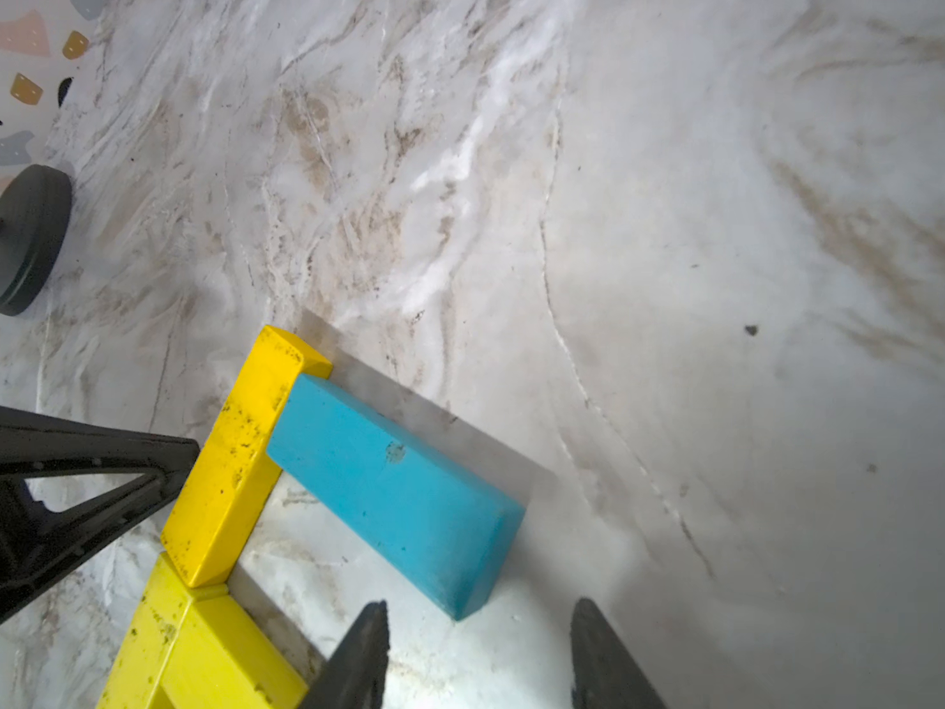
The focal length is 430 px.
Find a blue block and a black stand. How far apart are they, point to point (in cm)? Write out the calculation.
Blue block: pixel (418, 506), depth ≈ 11.7 cm
Black stand: pixel (22, 234), depth ≈ 31.3 cm
Offset in the image plane ≈ 34.3 cm
Depth offset = 31.3 - 11.7 = 19.6 cm
Distance = sqrt(offset in the image plane^2 + depth offset^2) = sqrt(34.3^2 + 19.6^2) = 39.5 cm
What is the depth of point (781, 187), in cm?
10.5
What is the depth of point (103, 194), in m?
0.300
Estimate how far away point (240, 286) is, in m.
0.202
